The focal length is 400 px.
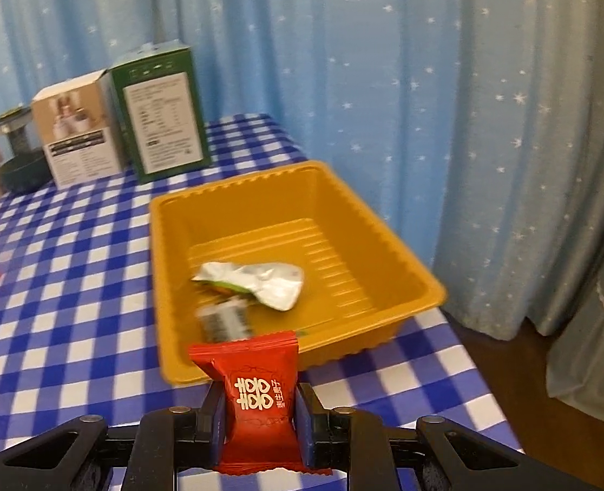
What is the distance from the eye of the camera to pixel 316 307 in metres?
0.384

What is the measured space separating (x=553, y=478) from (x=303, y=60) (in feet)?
3.009

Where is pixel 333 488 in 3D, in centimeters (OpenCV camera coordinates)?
(2.5, 16.3, 24.0)

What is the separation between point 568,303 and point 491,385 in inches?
15.26

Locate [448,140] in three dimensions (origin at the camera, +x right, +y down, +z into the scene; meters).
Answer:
(0.386, -0.281, 0.994)

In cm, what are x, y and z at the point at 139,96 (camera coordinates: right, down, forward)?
(-23.3, -22.9, 54.3)

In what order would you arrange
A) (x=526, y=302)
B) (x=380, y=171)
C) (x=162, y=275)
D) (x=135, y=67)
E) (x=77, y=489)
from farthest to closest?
(x=526, y=302), (x=380, y=171), (x=135, y=67), (x=162, y=275), (x=77, y=489)

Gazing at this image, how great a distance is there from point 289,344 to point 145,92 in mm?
530

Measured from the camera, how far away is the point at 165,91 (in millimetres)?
553

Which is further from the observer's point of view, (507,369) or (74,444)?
(507,369)

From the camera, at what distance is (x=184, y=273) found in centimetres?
39.4

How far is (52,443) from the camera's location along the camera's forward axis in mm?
66

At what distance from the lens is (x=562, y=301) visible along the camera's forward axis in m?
1.134

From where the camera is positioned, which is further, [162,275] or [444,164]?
[444,164]

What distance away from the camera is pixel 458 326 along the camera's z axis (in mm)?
1301

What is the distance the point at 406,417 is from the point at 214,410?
22.6 cm

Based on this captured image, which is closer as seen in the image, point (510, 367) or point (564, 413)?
point (564, 413)

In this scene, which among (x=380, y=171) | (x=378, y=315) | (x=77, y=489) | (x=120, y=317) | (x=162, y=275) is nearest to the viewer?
(x=77, y=489)

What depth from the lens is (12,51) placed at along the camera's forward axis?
734 millimetres

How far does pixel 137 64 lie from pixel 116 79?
3.8cm

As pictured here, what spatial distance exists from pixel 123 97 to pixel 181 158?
138 mm

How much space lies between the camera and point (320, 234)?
0.475 meters

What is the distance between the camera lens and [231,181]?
46.7 cm
